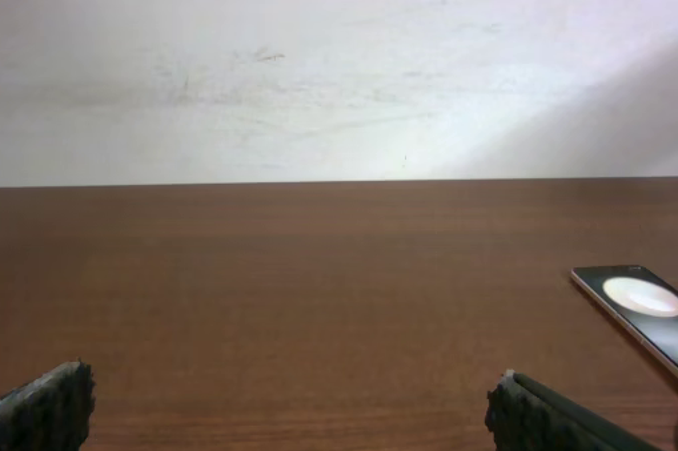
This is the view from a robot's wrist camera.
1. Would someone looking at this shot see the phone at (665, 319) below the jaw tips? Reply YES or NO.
NO
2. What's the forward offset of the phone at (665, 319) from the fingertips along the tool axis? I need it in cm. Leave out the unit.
21
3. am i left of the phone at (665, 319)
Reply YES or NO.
YES
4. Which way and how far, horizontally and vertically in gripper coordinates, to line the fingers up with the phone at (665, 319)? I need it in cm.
right 29; down 14
